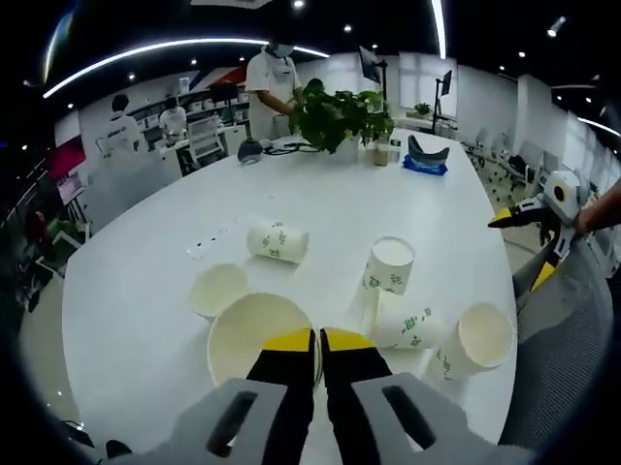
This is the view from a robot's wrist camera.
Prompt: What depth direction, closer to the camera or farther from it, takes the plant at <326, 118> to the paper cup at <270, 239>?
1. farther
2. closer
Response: 2

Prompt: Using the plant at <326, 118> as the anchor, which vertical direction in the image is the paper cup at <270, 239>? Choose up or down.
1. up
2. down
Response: 2

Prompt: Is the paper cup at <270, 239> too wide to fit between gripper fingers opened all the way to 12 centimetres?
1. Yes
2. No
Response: 2

